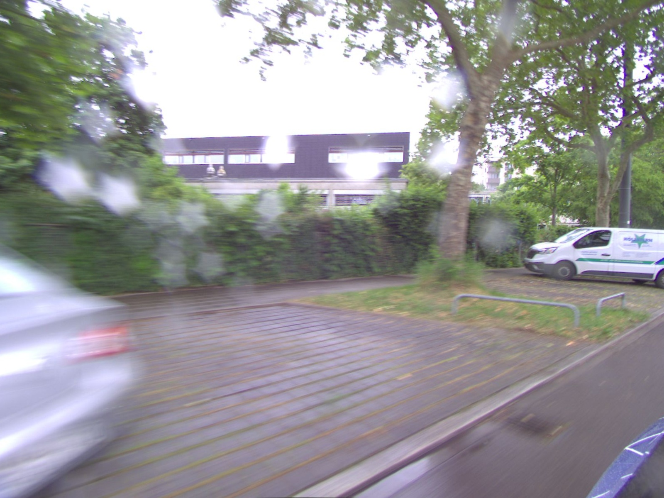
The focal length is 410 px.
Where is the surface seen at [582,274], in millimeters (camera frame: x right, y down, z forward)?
(9709, 958, 16651)

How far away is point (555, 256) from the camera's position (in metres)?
15.0

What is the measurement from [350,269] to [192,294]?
5.43 metres

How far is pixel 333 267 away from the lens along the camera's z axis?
37.8ft

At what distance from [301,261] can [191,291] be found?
324 cm

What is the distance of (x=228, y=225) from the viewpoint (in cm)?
933

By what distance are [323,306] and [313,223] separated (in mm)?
4042

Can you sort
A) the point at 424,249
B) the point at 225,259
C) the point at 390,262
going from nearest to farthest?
the point at 225,259
the point at 390,262
the point at 424,249

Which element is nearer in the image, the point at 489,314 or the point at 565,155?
the point at 489,314

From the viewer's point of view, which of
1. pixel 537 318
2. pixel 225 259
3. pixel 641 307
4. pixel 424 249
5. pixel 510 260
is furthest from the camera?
pixel 510 260

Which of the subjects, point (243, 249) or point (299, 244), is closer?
point (243, 249)

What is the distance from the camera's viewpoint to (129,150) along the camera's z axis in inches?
678

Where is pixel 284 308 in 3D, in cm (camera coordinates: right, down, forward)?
(-85, 102, 732)

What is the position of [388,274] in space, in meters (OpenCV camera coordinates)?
(1.76, 0.78, 13.18)

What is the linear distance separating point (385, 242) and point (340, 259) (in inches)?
88.5

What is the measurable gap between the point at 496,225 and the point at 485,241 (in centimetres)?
106

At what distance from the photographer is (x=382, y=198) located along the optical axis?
46.1 feet

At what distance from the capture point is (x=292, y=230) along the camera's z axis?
1074 cm

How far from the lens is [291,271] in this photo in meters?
10.8

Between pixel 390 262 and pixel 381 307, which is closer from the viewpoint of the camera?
pixel 381 307

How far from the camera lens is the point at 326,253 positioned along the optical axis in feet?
37.7

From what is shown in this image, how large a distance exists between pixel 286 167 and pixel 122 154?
31.5 m

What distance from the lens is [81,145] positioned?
16.7 metres
